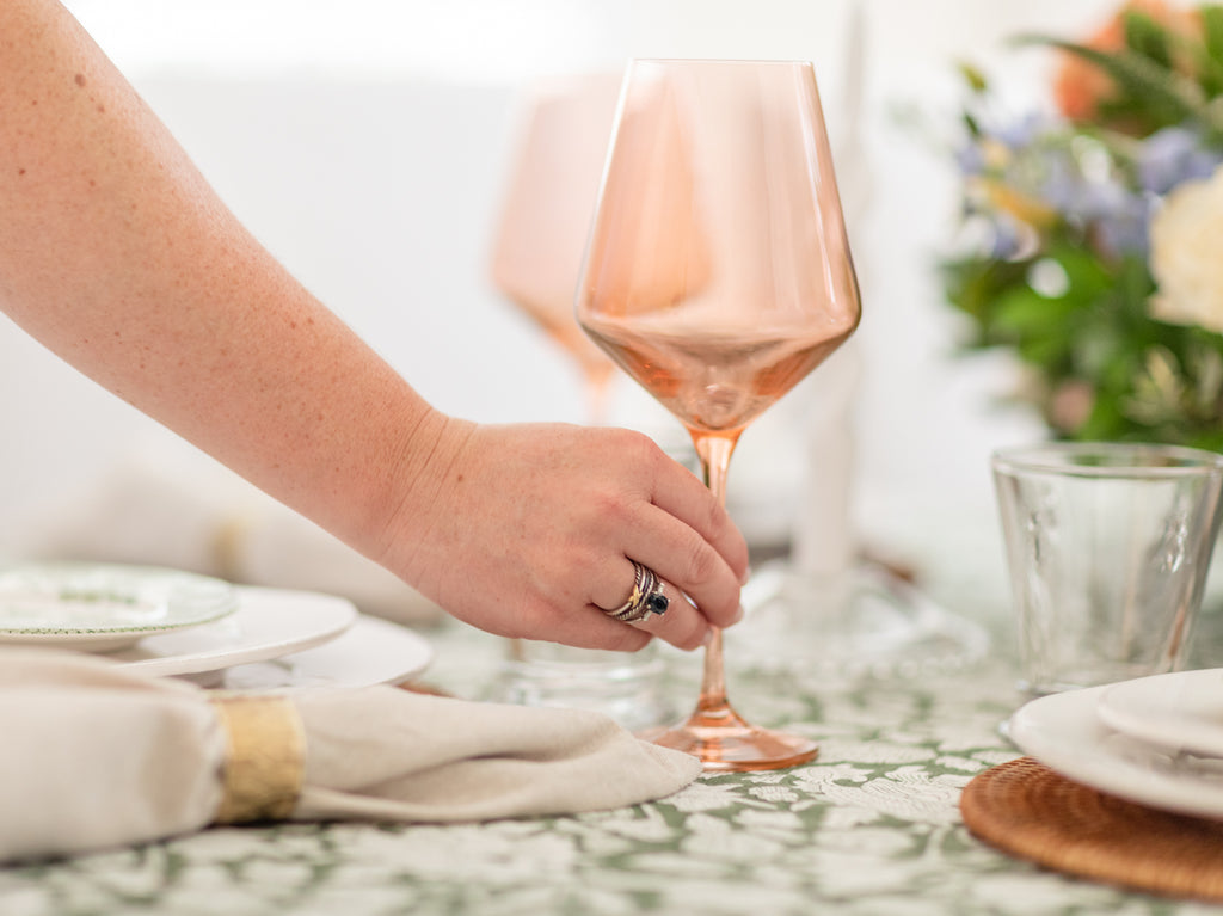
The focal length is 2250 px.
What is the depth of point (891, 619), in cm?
105.3
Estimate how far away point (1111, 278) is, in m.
1.112
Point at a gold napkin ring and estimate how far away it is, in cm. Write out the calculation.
Pixel: (259, 757)
Edges: (259, 695), (259, 819)
Size in the image = 819 − 695 = 124 px
Actual size ≈ 3.7 cm
Distance from the camera = focal length × actual size / size in the image = 2250 × 3.7 / 124 = 67.1 cm
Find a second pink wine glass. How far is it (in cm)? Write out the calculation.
Pixel: (719, 286)
Edges: (714, 65), (729, 769)
Size in the image = √((729 − 714)² + (769 − 65)²) = 704 px
Actual size ≈ 24.6 cm
Distance from the camera = focal length × actual size / size in the image = 2250 × 24.6 / 704 = 78.6 cm
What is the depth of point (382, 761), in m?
0.686
